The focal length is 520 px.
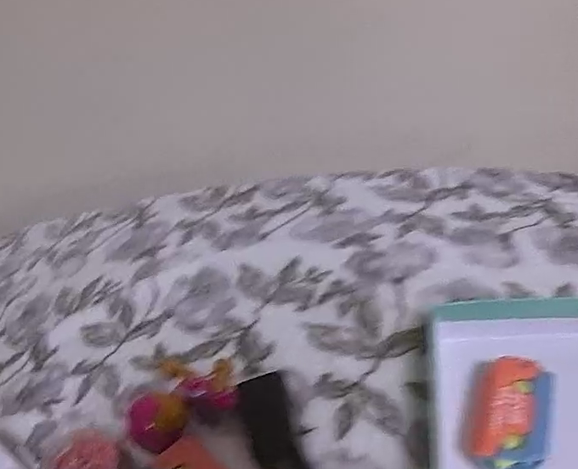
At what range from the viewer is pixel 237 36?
1.660ft

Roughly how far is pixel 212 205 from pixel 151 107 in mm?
137

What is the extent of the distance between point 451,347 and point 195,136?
37.2 cm

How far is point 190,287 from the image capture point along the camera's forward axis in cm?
43.8

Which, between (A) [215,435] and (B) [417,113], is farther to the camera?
(B) [417,113]

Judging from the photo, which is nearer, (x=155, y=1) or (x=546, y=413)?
(x=546, y=413)

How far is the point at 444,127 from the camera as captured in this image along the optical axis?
1.642ft

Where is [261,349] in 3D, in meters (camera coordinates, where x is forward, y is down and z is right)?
(0.357, 0.079, -0.019)

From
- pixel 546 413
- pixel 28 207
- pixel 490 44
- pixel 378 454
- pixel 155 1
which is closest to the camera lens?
pixel 546 413

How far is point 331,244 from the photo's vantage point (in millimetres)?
436

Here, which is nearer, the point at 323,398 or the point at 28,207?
the point at 323,398

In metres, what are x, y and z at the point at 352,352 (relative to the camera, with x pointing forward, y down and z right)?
(0.335, 0.077, 0.041)

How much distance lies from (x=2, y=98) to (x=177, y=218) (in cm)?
30.7

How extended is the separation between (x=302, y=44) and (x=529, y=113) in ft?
0.743

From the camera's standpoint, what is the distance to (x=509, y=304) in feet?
0.992

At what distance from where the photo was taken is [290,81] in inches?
20.35

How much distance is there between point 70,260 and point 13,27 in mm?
303

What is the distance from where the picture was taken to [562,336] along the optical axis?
30.2 centimetres

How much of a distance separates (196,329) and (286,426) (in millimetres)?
156

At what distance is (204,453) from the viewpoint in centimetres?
27.5

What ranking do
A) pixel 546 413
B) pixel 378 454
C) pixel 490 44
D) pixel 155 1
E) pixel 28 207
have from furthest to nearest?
pixel 28 207 > pixel 155 1 > pixel 490 44 > pixel 378 454 > pixel 546 413

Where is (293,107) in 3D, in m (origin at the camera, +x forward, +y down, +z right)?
(0.529, -0.132, 0.002)

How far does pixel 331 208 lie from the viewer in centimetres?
48.6
